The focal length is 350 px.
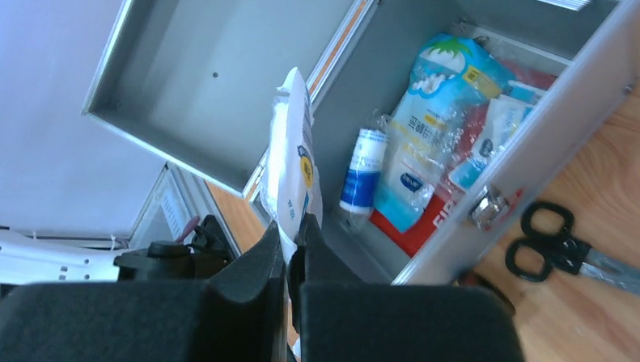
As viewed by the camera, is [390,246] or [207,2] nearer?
[207,2]

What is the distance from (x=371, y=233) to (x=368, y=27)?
0.201m

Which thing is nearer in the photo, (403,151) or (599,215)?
(599,215)

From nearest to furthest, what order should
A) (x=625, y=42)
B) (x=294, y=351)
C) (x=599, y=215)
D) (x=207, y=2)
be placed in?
(x=294, y=351) → (x=625, y=42) → (x=599, y=215) → (x=207, y=2)

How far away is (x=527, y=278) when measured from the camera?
27.0 centimetres

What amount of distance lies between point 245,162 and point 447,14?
23.7cm

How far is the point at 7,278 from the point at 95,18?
1.193 ft

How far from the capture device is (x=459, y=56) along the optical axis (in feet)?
0.950

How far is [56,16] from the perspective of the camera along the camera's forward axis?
46.1cm

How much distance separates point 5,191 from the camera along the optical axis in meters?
0.575

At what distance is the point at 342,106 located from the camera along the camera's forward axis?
31.4cm

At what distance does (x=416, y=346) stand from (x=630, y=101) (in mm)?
313

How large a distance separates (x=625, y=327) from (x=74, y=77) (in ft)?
2.286

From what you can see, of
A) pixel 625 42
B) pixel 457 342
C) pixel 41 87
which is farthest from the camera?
pixel 41 87

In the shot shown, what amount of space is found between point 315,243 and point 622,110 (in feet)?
0.890

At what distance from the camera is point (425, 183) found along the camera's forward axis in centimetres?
31.2

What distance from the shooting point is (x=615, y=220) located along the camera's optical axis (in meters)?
0.244

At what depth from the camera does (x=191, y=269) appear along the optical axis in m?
0.448

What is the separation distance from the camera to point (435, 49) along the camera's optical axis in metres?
0.309

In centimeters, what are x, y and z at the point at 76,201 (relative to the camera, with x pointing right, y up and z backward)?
(-47.1, -4.0, -65.6)

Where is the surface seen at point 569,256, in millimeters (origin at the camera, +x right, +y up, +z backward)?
(180, -55, -254)

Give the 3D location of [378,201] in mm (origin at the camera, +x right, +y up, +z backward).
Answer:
(57, -20, -345)
